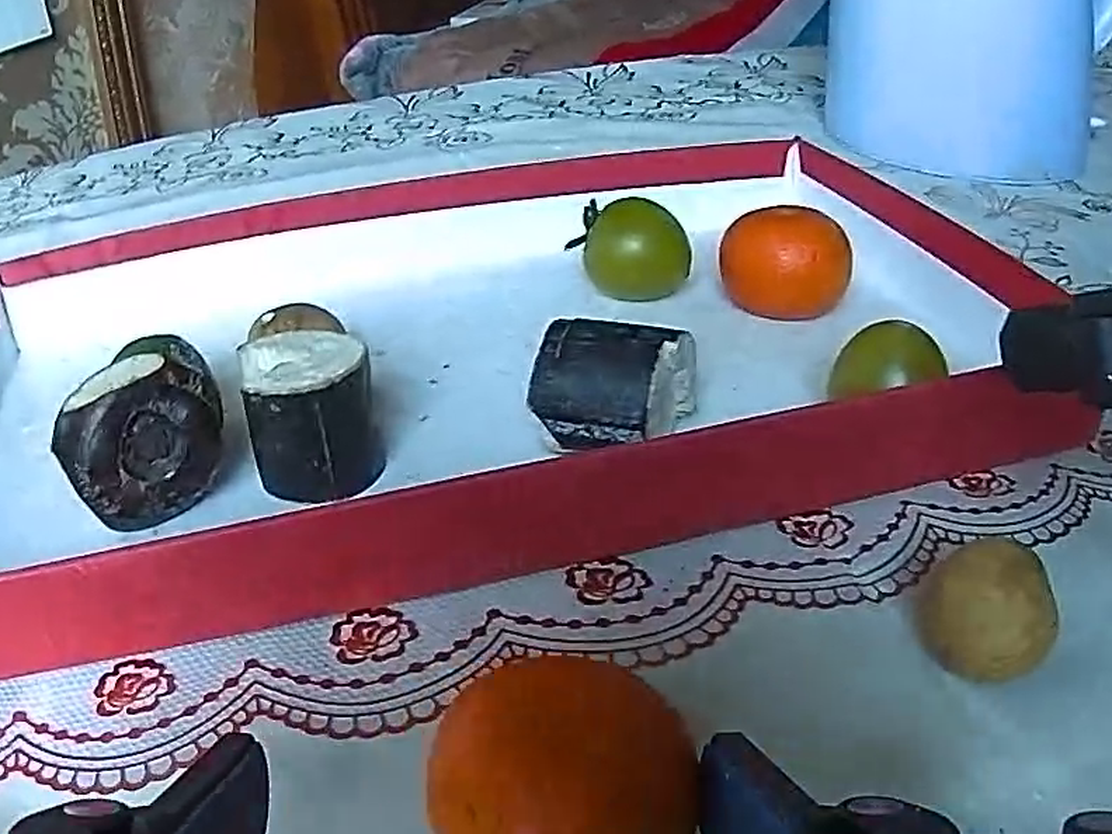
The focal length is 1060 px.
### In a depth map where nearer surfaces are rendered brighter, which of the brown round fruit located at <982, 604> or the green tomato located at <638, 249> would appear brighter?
the brown round fruit

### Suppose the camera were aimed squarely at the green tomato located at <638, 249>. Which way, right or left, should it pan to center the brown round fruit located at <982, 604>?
right

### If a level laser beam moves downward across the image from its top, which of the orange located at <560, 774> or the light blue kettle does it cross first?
the light blue kettle

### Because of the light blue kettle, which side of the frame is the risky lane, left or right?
right

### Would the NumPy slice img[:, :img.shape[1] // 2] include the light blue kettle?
no

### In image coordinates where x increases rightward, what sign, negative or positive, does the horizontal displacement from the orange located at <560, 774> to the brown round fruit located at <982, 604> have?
positive

